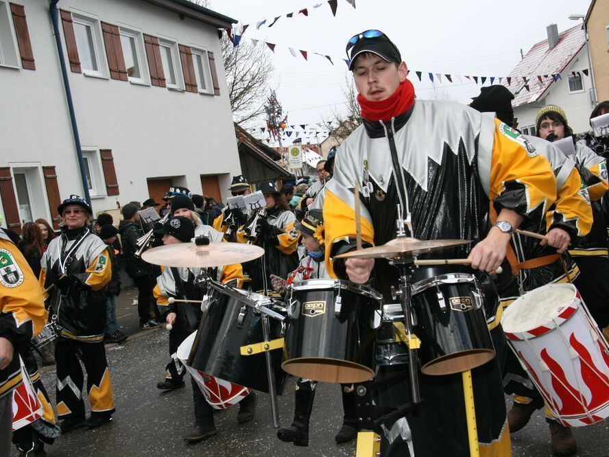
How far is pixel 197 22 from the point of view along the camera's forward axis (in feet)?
62.8

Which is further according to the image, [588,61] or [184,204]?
[588,61]

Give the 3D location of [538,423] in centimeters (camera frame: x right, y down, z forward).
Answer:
(162, 135, 434)

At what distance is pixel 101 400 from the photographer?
5.52m

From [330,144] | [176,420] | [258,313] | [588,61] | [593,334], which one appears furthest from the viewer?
[330,144]

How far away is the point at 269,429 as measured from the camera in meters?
4.96

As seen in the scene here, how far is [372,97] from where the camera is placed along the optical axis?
2606mm

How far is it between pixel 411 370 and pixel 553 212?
1.44 metres

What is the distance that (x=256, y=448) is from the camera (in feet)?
15.0

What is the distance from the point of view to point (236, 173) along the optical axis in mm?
20279

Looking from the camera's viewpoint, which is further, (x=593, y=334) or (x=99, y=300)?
(x=99, y=300)

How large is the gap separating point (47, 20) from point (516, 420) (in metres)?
13.4

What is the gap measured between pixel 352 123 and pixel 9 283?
122ft

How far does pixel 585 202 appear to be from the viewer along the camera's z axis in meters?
3.28

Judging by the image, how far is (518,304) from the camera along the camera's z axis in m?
3.31

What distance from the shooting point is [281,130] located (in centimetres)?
3051

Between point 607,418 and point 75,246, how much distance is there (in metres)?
4.43

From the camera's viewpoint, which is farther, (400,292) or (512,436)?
(512,436)

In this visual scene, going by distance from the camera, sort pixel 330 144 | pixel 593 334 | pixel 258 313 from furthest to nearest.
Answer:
pixel 330 144 → pixel 258 313 → pixel 593 334

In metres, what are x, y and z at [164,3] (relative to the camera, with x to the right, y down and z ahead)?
(-3.84, -6.17, 17.14)

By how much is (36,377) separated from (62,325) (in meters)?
0.51

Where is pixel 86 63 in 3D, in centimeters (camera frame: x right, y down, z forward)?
(-528, -400, 1517)

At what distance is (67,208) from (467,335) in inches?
169
